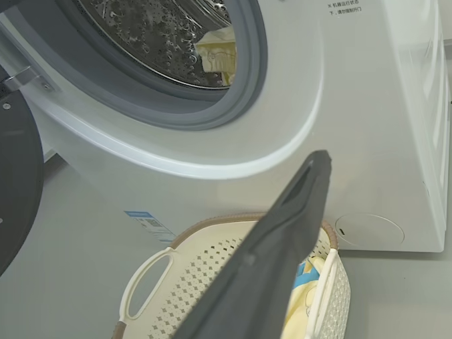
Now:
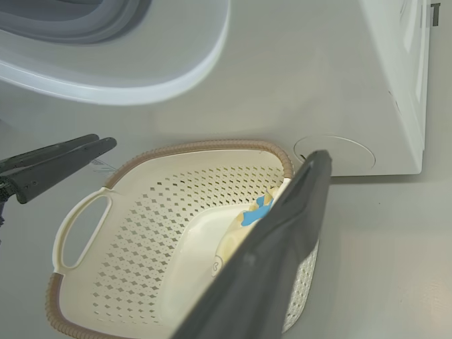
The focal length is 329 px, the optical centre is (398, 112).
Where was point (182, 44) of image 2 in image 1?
[269, 135]
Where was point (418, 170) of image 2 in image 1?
[441, 248]
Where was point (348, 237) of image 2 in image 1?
[377, 309]
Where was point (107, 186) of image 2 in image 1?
[172, 246]
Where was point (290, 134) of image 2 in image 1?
[337, 210]
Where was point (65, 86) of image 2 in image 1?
[161, 159]
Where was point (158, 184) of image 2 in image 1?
[212, 248]
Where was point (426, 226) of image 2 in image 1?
[448, 302]
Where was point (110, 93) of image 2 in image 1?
[197, 167]
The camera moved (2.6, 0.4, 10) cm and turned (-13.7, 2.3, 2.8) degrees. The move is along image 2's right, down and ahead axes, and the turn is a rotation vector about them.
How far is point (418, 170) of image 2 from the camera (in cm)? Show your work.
In image 1: (441, 248)
Lens distortion: small
With the camera's turn undone = (441, 248) rotated by (13.7, -2.3, -2.8) degrees = (430, 161)
Shift in x = 430 - 418 = 12 px
Pixels from centre = 430 - 398 = 32 px
Depth = (focal length * move right - pixels from centre * move ahead) / shift = (329 * 2.6 - 32 * 10) / 12 = (855.4 - 320) / 12 = 535.4 / 12 = 44.6 cm
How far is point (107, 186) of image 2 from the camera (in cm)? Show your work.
In image 1: (172, 246)
Lens distortion: too large to triangulate
Depth by eye ~ 43.6 cm
